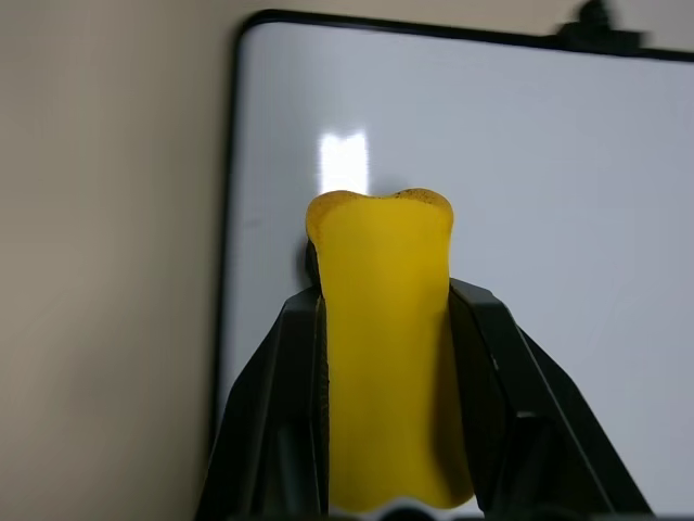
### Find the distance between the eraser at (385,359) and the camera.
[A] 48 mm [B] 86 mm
[B]

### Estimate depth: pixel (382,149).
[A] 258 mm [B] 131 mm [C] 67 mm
[B]

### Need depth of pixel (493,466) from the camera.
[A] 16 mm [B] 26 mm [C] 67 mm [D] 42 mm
[C]

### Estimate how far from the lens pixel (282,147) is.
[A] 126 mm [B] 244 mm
[A]

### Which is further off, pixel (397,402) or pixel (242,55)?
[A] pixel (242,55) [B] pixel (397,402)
[A]

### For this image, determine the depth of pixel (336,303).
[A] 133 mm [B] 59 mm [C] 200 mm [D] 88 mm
[D]

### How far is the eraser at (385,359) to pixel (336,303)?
15 mm

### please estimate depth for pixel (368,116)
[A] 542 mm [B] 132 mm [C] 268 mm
[B]

